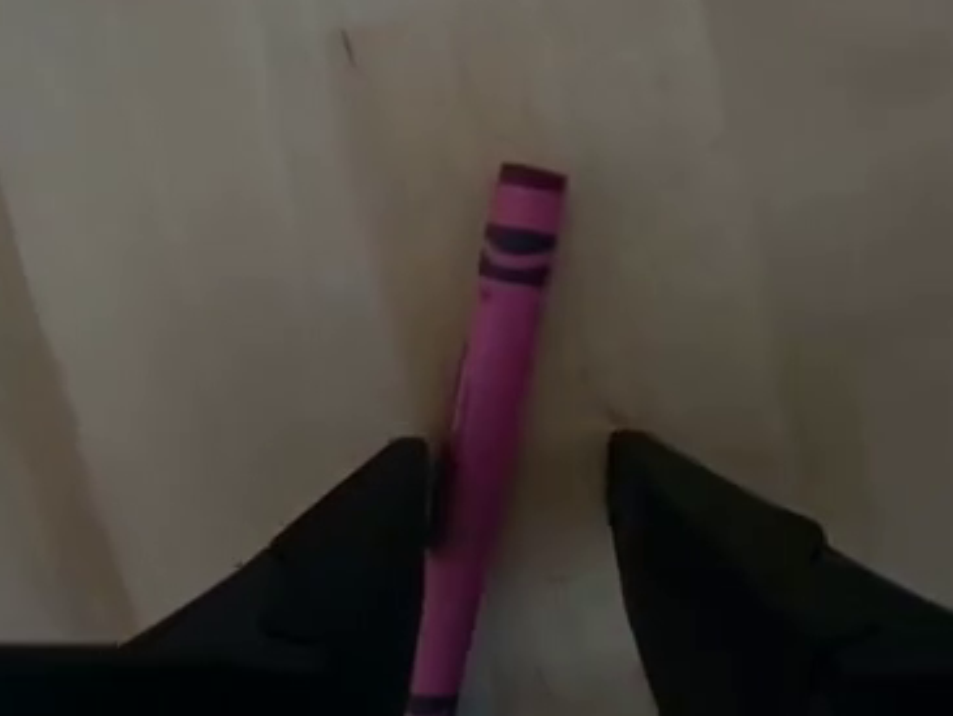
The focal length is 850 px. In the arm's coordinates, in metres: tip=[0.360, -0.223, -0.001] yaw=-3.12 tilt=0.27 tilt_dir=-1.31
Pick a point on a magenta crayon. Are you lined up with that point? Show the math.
Magenta crayon: at (529, 201)
Going straight down, the gripper lands at: (533, 483)
Offset right in the picture ≈ 0.000 m
Offset up in the picture ≈ 0.035 m
Picture right, in the arm's axes = (cos(yaw), sin(yaw)) = (cos(-3.12), sin(-3.12)) = (-1.000, -0.022)
Picture up, in the arm's axes = (-sin(yaw), cos(yaw)) = (0.022, -1.000)
Move = offset right × picture right + offset up × picture up = 0.000 × (-1.000, -0.022) + 0.035 × (0.022, -1.000) = (0.001, -0.035) m
Target = tip + move = (0.360, -0.223) + (0.001, -0.035) = (0.361, -0.258) m
Distance to move = √(0.001² + (-0.035)²) = 0.035 m
Lined up (within 0.02 m)? 0.035 ≥ 0.02, so no
